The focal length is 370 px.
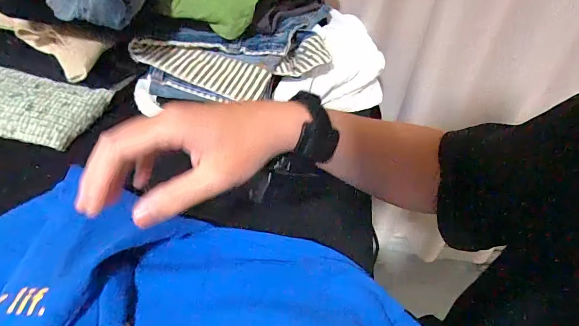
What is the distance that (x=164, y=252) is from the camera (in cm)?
36.5

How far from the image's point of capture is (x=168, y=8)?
464mm

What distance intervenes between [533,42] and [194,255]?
75.1 centimetres

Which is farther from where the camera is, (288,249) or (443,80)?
(443,80)

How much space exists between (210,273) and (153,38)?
30.3 centimetres

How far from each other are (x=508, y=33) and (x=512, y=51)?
0.141ft

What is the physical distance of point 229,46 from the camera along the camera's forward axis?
18.94 inches

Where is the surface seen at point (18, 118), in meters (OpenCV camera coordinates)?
(-0.329, -0.055, 0.457)

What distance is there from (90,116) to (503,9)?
72.4 centimetres

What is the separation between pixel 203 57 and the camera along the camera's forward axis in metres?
0.485

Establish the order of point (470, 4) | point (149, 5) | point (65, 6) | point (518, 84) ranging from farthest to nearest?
point (518, 84) → point (470, 4) → point (149, 5) → point (65, 6)

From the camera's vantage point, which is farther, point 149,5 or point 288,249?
point 149,5

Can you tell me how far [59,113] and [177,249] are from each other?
253 millimetres

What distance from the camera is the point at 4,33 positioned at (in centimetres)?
47.4

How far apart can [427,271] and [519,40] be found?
640 mm

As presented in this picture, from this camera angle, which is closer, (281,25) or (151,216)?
(151,216)

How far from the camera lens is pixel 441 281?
39.53 inches

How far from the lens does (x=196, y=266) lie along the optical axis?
0.370 metres

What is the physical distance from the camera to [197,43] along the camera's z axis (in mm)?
474

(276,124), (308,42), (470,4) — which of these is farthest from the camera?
(470,4)

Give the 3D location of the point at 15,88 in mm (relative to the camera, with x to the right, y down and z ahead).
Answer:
(-350, -96, 480)

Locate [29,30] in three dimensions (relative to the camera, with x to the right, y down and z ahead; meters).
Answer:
(-0.305, -0.156, 0.435)

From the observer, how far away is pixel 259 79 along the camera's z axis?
1.544ft
